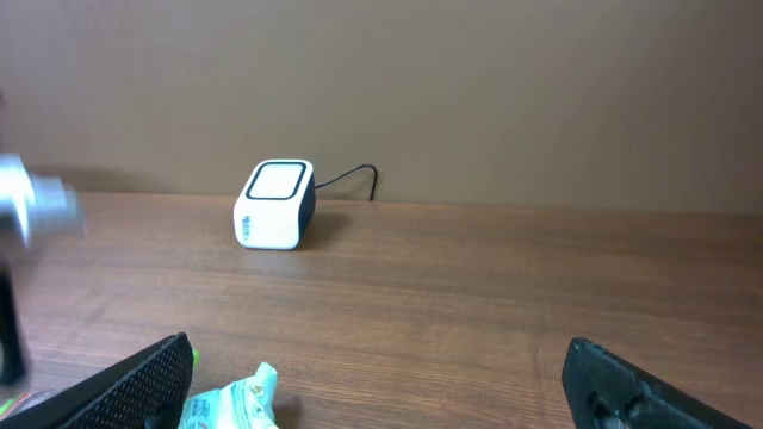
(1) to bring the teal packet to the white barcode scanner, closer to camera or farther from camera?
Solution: farther
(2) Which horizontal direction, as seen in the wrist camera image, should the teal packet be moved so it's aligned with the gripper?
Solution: right
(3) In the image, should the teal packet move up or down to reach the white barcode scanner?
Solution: up
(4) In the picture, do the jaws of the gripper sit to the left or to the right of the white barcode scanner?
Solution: right
